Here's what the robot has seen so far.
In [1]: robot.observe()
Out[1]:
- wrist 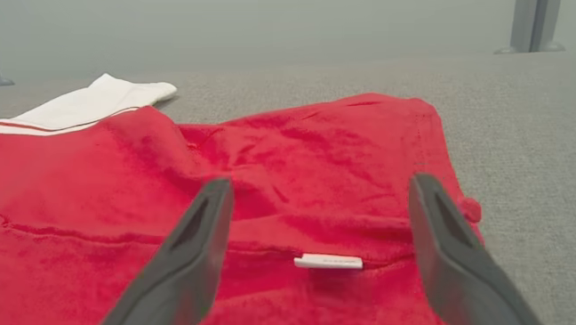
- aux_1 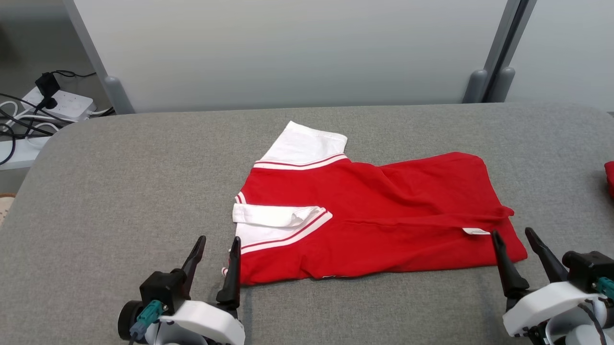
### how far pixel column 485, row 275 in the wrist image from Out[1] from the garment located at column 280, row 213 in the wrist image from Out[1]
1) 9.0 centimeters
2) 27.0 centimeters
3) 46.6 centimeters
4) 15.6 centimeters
4

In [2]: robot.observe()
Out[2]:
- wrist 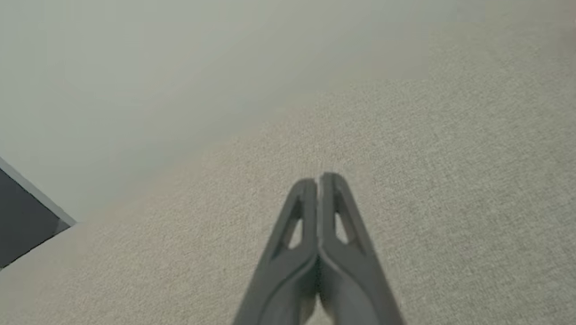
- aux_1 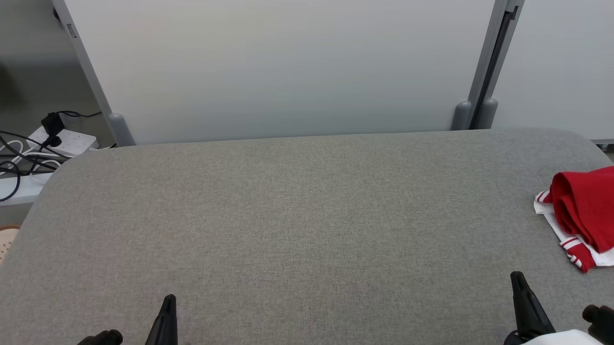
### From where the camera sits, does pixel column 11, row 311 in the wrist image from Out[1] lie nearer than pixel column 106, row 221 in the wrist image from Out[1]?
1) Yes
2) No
1

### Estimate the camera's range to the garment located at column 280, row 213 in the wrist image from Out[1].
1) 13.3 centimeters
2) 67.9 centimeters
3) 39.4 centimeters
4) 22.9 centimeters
4

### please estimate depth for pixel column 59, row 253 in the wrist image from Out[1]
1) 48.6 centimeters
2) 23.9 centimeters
2

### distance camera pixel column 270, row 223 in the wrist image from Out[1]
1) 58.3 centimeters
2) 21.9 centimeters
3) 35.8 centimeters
2

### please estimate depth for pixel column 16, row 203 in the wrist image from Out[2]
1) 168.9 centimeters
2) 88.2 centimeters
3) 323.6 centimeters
1

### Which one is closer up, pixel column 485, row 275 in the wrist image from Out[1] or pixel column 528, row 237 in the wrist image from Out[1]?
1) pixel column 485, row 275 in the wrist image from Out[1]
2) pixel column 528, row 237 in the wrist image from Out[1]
1

